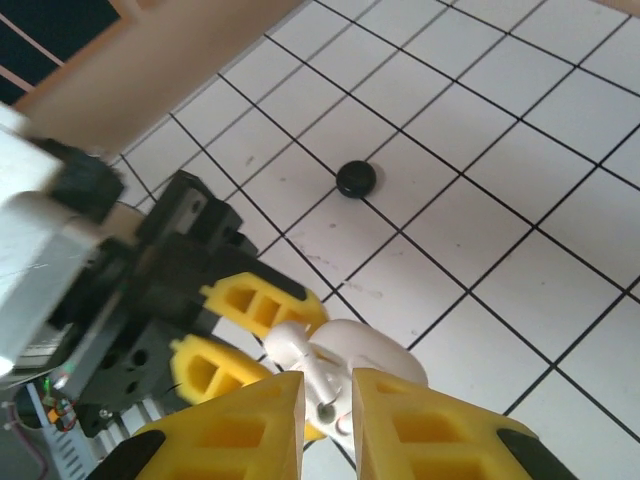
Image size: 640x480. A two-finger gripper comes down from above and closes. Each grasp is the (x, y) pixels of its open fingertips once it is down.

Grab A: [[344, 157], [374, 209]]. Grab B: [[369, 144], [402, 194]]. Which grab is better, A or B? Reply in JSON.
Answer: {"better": "A", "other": "misses"}

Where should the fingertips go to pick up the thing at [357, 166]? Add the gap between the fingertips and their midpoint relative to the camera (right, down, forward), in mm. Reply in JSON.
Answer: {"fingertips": [[330, 191], [384, 173]], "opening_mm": 70, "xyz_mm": [46, -75, 484]}

